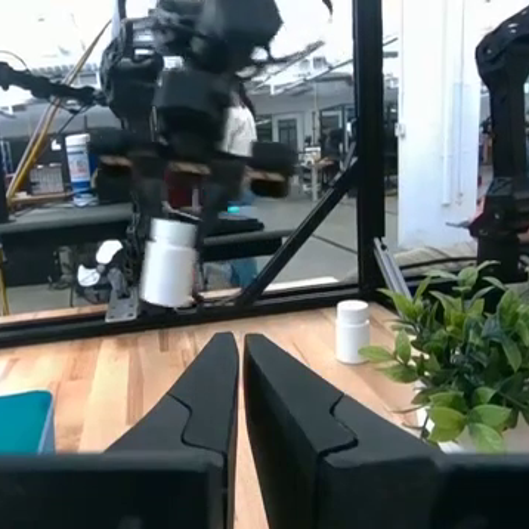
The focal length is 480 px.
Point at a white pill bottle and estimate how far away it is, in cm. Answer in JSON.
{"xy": [169, 259], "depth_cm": 39.6}
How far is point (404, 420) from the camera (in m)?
0.467
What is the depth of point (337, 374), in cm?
57.5
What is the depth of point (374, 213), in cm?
80.5
